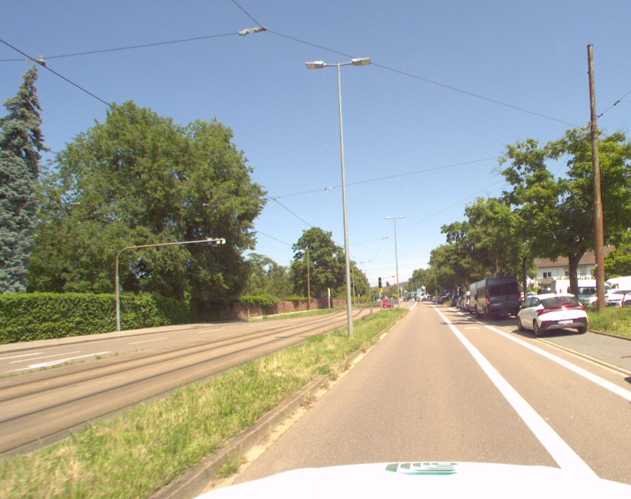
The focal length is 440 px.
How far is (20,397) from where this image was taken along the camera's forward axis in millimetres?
9923

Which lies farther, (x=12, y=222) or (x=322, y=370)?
(x=12, y=222)

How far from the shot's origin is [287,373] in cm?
832

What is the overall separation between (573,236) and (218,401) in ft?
55.5

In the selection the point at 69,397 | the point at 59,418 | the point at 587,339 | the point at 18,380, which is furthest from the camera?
the point at 18,380

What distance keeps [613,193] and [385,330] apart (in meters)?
12.3

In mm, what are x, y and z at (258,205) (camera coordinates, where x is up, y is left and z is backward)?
(3553, 4345, -40132)

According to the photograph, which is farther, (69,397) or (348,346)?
(348,346)

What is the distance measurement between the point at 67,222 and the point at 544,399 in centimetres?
3645

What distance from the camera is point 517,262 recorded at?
28738mm

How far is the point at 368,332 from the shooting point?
17246mm

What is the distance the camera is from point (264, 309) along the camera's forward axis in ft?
192

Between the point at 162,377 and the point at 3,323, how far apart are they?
17.5 meters

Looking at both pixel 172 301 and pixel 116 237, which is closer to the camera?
pixel 116 237

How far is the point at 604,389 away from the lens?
19.8 ft

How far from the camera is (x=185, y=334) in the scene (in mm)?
28664

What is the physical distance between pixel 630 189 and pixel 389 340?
11748 millimetres

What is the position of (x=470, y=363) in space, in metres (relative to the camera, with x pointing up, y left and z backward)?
(-2.57, -3.58, -9.51)

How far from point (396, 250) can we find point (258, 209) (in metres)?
15.6

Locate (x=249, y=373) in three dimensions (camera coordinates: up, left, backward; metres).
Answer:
(-2.31, 1.14, -8.56)

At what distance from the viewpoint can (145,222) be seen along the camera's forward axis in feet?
144

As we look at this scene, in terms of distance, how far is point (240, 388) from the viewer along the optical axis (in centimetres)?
717

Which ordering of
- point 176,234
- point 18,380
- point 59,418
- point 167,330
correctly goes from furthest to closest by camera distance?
point 176,234 → point 167,330 → point 18,380 → point 59,418
